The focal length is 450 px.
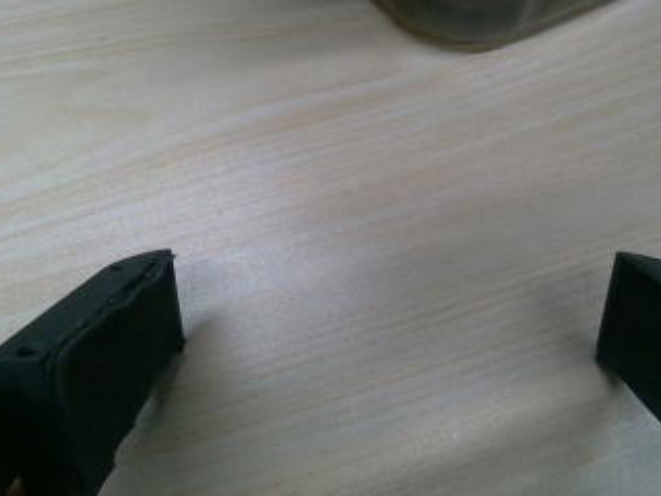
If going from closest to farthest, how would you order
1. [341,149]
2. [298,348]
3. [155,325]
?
1. [155,325]
2. [298,348]
3. [341,149]

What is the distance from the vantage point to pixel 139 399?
7.6 cm

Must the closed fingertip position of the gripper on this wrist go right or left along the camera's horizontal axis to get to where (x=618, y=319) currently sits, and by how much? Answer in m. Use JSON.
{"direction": "right", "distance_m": 0.039}

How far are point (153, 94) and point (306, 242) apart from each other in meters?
0.069

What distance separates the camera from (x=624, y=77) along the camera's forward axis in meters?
0.132

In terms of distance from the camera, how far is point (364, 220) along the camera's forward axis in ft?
0.374

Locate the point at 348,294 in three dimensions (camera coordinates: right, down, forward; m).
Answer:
(0.004, 0.011, 0.106)

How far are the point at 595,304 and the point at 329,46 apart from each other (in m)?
0.107

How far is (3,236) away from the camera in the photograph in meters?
0.116

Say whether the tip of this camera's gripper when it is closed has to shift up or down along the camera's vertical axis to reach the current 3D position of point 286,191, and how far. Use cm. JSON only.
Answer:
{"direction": "up", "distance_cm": 2.2}

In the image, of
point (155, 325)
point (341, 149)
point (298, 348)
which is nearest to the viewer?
point (155, 325)

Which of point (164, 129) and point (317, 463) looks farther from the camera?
point (164, 129)

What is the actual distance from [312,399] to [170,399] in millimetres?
31

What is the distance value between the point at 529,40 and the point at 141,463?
0.519 feet

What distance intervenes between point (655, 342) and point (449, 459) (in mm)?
44

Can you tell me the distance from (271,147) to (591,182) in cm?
8.7

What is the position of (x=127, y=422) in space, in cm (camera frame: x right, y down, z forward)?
(-3.2, 2.8, 7.2)

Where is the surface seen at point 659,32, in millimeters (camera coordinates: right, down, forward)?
(107, -70, 140)

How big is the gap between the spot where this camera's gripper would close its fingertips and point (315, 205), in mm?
26

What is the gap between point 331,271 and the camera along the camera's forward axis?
0.108 metres

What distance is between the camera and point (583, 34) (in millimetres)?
141

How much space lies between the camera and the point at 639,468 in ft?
0.286

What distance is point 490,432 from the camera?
0.300 feet

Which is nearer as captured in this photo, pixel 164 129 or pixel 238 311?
pixel 238 311

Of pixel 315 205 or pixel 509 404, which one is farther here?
pixel 315 205

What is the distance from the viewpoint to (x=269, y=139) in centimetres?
12.6

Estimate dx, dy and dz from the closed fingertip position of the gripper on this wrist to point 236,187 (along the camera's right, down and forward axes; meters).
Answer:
(-0.039, -0.024, 0.007)
